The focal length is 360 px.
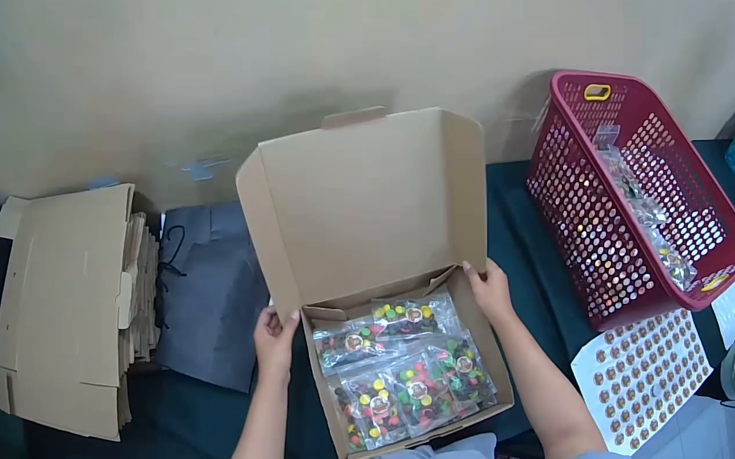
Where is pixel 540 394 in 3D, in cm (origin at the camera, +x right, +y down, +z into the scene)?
(24.6, 24.1, 43.1)

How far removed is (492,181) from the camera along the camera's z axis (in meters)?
0.851

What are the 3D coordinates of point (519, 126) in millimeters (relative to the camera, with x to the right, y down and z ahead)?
(369, -245, 785)

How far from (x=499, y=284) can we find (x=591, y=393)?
1.208ft

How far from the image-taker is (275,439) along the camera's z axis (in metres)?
0.435

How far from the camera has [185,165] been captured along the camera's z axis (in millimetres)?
693

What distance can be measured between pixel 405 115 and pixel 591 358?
647 mm

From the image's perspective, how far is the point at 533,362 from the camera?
46.3cm

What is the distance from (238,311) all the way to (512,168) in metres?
0.729

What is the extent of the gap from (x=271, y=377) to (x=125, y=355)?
27.5 cm

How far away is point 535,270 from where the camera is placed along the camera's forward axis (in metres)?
0.758

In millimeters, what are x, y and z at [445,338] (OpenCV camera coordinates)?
(152, 215, 667)

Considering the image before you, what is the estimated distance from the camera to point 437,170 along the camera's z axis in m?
0.585

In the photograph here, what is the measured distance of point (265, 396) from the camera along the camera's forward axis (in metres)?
0.462

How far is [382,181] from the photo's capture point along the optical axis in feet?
1.892

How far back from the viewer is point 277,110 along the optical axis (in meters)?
0.683

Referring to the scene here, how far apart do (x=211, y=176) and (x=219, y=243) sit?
0.490 ft

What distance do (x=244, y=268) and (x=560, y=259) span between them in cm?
72.1
